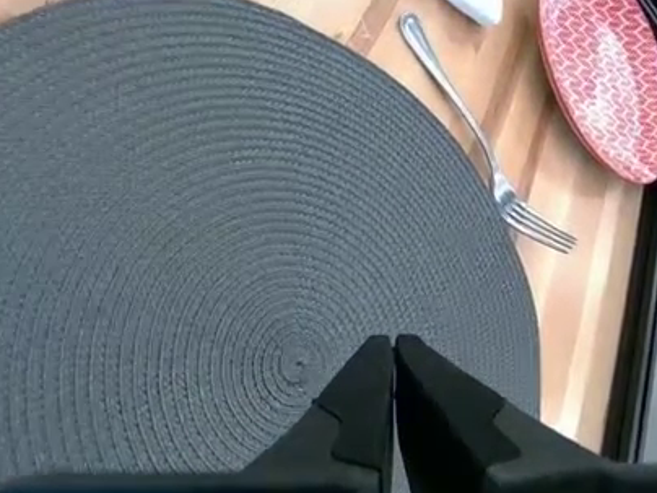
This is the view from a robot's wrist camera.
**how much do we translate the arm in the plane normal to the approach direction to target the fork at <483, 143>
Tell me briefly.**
0.080 meters to the right and 0.014 meters up.

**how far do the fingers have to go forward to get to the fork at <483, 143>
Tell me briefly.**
Around 0.255 meters to go.

